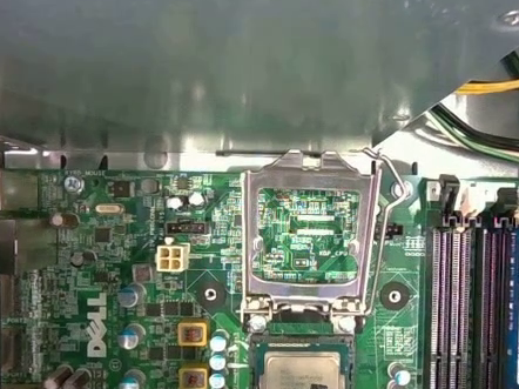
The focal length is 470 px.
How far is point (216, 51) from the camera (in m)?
0.076
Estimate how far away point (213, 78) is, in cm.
9.0
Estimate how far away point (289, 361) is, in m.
0.184
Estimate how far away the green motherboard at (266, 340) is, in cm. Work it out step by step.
Actual size ≈ 16.8 cm
Opposite edges: (13, 336), (425, 344)
Size in pixels = √((425 - 13)² + (344 - 336)²) = 412 px
Depth = focal length · actual size / size in pixels = 470 · 16.8 / 412 = 19.2 cm
